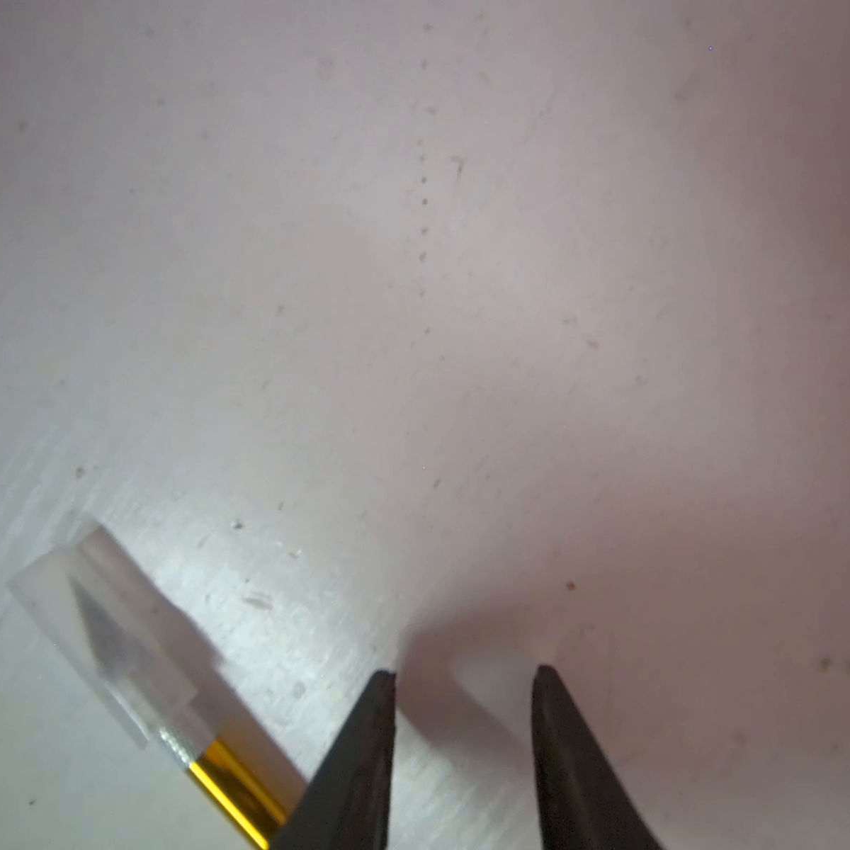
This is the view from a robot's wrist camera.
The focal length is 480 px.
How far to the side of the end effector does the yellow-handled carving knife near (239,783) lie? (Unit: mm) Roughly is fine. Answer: 49 mm left.
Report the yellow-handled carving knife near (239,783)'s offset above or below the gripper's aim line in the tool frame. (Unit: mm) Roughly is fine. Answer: 22 mm down.
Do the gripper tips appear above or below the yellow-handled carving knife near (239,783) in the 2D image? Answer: Above.
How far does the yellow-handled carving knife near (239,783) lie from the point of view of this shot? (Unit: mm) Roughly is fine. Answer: 102 mm.
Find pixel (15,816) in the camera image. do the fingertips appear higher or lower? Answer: Higher.
